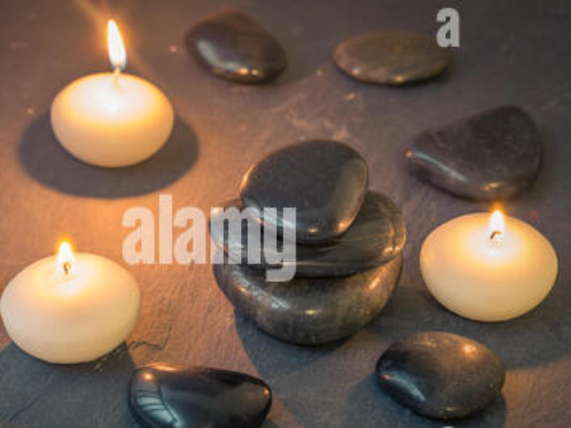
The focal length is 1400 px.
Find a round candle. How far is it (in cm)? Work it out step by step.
Pixel: (111, 115)
Edge pixels: (52, 119), (172, 110)
Size in pixels = √((172 − 52)² + (119 − 110)²) = 120 px
Real size ≈ 4.6 cm
Depth = focal length × real size ÷ size in pixels = 1400 × 4.6 ÷ 120 = 53.7 cm
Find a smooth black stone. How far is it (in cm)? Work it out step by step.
Pixel: (335, 255)
Edge pixels: (224, 251), (406, 235)
Size in pixels = √((406 − 224)² + (251 − 235)²) = 183 px
Real size ≈ 6.0 cm
Depth = focal length × real size ÷ size in pixels = 1400 × 6.0 ÷ 183 = 45.9 cm
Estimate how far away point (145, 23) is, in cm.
62.3
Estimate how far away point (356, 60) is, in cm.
58.5
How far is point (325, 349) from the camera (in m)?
0.469
